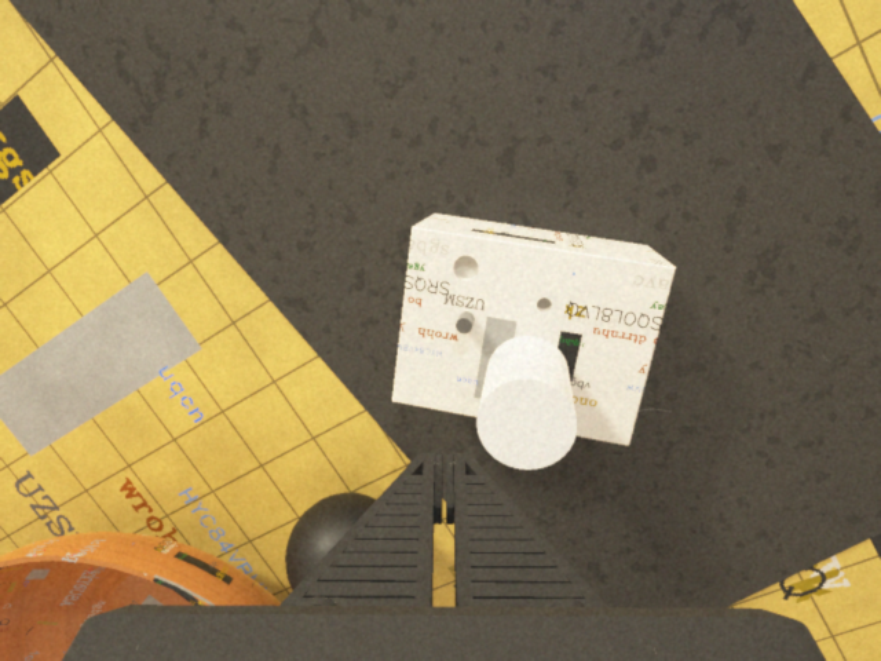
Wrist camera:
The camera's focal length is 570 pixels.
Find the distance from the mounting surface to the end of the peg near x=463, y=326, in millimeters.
9

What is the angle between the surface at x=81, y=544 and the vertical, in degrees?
10

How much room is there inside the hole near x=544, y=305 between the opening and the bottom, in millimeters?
4

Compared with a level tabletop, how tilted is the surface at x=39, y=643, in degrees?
39

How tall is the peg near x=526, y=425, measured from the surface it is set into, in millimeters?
42

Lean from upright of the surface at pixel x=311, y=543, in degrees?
41

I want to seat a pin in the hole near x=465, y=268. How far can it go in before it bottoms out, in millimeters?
4

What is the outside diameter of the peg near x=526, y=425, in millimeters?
29

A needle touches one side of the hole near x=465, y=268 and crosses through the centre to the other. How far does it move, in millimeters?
9

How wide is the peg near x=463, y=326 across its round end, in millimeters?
6

